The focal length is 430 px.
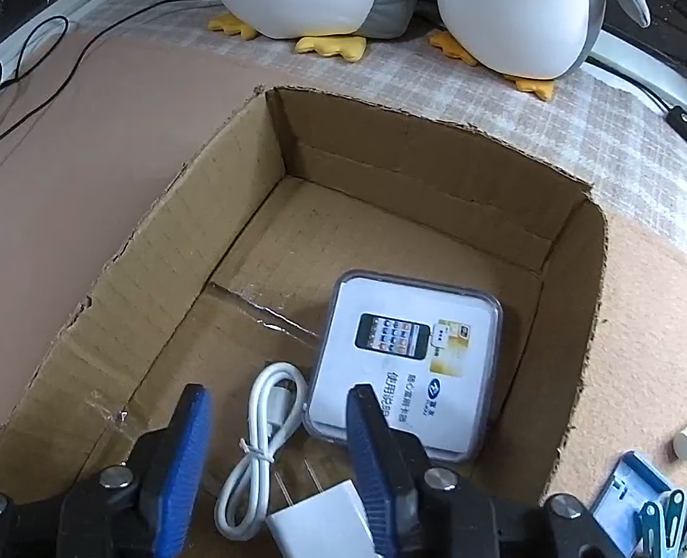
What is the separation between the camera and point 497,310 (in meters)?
0.164

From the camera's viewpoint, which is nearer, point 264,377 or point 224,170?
point 264,377

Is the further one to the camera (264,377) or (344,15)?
(344,15)

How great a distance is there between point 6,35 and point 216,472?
23.84 inches

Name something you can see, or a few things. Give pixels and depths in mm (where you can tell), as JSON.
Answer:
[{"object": "open cardboard box", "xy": [136, 290], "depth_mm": 168}, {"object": "white plug charger", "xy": [339, 556], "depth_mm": 129}, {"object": "clear-cased phone accessory box", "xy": [407, 353]}, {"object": "white coiled cable", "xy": [262, 449]}]

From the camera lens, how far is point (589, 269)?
0.486 ft

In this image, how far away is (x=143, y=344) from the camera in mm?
182

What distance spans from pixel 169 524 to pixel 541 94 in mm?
336

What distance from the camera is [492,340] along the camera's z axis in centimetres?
16.0

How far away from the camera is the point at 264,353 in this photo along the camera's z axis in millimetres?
194

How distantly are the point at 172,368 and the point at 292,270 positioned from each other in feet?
0.250

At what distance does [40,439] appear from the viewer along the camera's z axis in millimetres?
136

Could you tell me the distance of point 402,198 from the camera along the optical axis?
21.7 cm

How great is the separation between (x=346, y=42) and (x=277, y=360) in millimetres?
258

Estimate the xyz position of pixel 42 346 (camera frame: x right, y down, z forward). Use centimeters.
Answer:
(-17.2, 3.9, 20.3)

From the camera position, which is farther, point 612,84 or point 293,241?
point 612,84

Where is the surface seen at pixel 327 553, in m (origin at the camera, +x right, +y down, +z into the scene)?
(-0.002, 0.096, 0.130)

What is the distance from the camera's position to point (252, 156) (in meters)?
0.207
